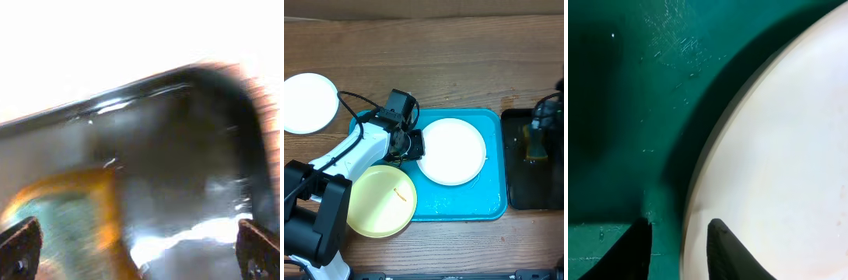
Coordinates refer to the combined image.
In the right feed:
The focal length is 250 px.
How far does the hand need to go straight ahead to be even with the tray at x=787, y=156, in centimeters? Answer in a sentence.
In the pointing direction, the distance still to close between the jaws and the tray at x=787, y=156 is 2.3 centimeters.

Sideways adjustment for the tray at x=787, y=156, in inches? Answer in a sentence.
Lining my fingers up with the tray at x=787, y=156 takes a sideways move of 1.8 inches right.

